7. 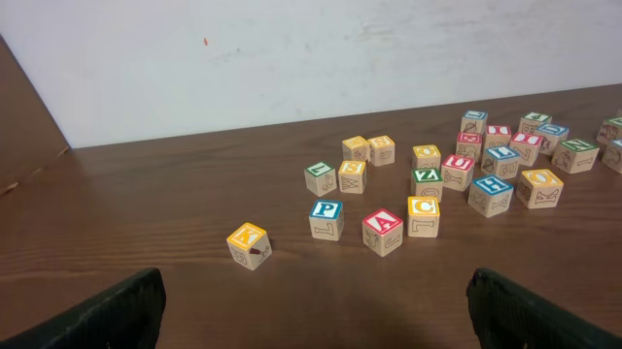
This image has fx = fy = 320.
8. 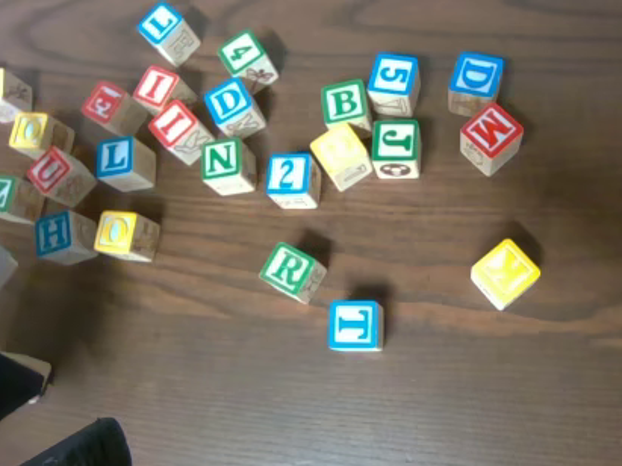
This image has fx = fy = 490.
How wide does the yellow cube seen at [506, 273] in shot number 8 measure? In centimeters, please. Roughly 3.5 centimeters.
